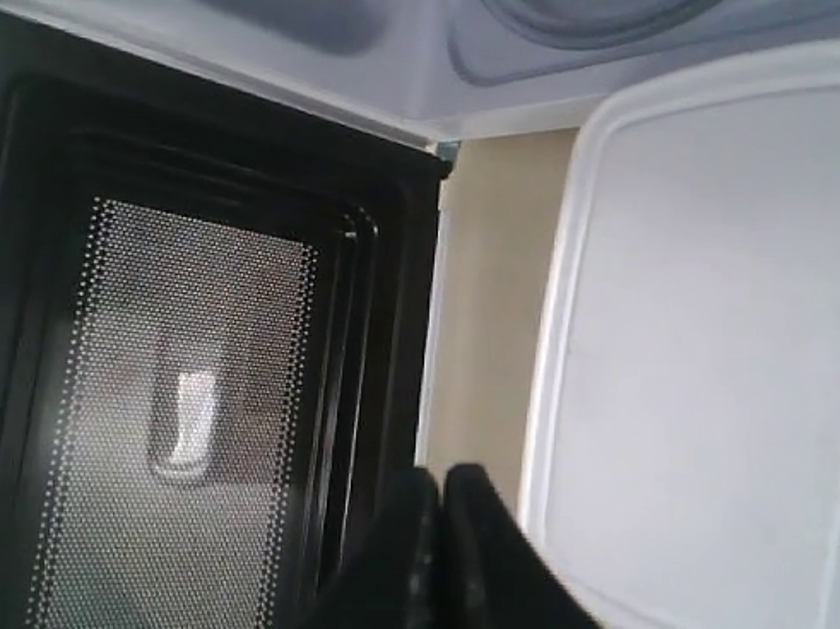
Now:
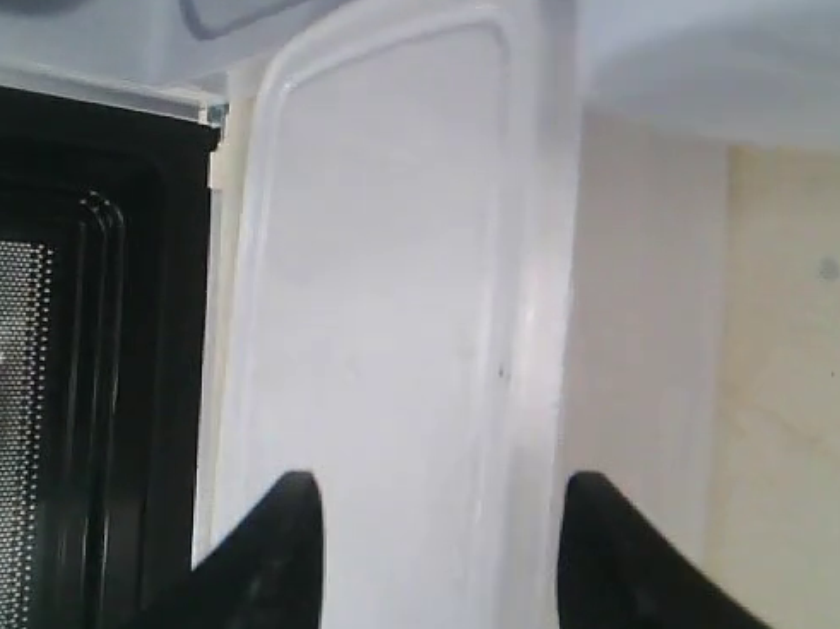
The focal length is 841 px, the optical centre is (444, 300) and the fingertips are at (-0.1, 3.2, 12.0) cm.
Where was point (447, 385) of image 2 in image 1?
[823, 350]
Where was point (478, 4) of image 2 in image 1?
out of view
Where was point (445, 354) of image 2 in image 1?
[821, 327]
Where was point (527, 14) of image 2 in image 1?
out of view
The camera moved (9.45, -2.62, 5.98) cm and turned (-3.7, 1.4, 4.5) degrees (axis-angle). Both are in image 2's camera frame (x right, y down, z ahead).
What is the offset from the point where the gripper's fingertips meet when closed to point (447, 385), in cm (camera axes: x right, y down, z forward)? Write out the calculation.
Same point in image 1: (823, 350)
Lens distortion: small
Without the rotation = (823, 350) rotated by (3.7, -1.4, -4.5) degrees = (799, 267)
Shift in x = 799 - 447 = 352 px
Pixels from centre = 799 - 444 = 355 px
Depth = (focal length * move right - pixels from centre * move ahead) / shift = (841 * 9.45 - 355 * 5.98) / 352 = (7947.45 - 2122.9) / 352 = 5824.55 / 352 = 16.5 cm
Right of the camera = (x - centre x) * depth / focal length = (447 - 444) * 16.5 / 841 = 0.1 cm
Down from the camera = (y - centre y) * depth / focal length = (385 - 300) * 16.5 / 841 = 1.7 cm
Offset = (right, down, depth) - fingertips = (0.1, 1.7, 16.5) - (-0.1, 3.2, 12.0) = (0.2, -1.5, 4.5) cm
Is that point where the fingertips would close? no
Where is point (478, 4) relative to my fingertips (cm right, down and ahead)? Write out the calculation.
Same point in image 1: out of view, so can't triangulate
Estimated depth ≈ 17.4 cm
Right of the camera = (x - centre x) * depth / focal length = (478 - 444) * 17.4 / 841 = 0.7 cm
Down from the camera = (y - centre y) * depth / focal length = (4 - 300) * 17.4 / 841 = -6.1 cm
Offset = (right, down, depth) - fingertips = (0.7, -6.1, 17.4) - (-0.1, 3.2, 12.0) = (0.8, -9.3, 5.4) cm
Is that point where the fingertips would close? no
